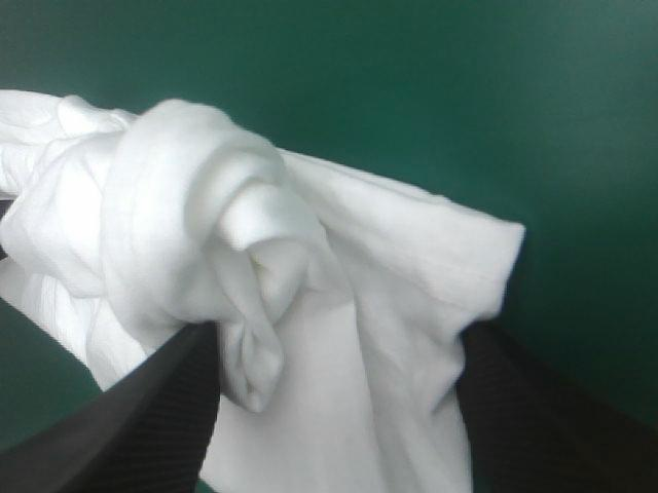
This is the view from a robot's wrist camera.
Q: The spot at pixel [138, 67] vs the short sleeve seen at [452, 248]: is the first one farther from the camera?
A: yes
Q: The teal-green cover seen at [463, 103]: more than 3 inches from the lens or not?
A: yes
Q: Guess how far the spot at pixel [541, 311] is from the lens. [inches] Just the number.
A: 4.2
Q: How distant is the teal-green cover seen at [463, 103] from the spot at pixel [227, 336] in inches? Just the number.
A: 2.9
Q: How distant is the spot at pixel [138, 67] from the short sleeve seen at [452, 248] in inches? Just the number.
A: 4.8
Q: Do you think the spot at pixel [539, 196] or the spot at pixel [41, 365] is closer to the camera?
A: spot at pixel [539, 196]
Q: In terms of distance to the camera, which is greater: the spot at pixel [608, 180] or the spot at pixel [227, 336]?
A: spot at pixel [227, 336]
